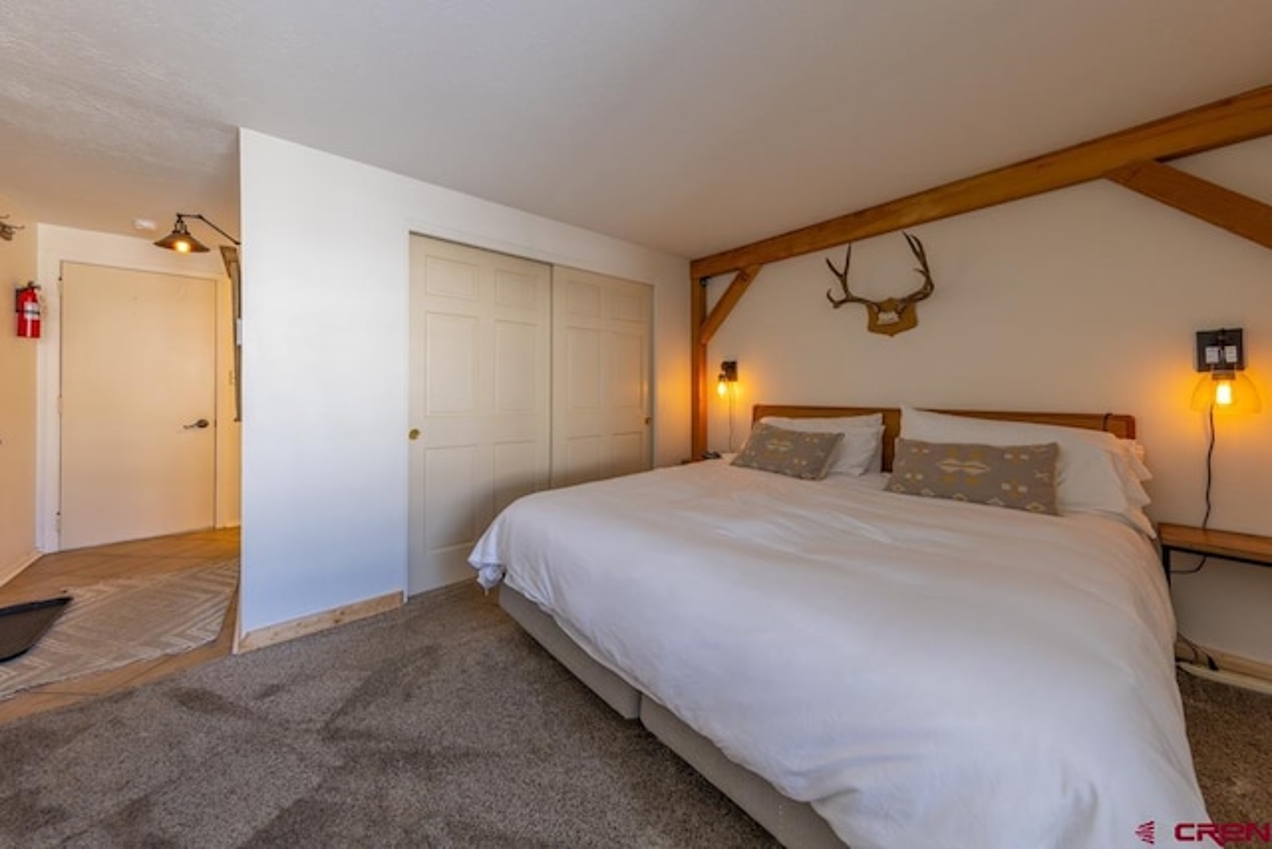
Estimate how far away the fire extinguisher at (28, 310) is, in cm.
311.5
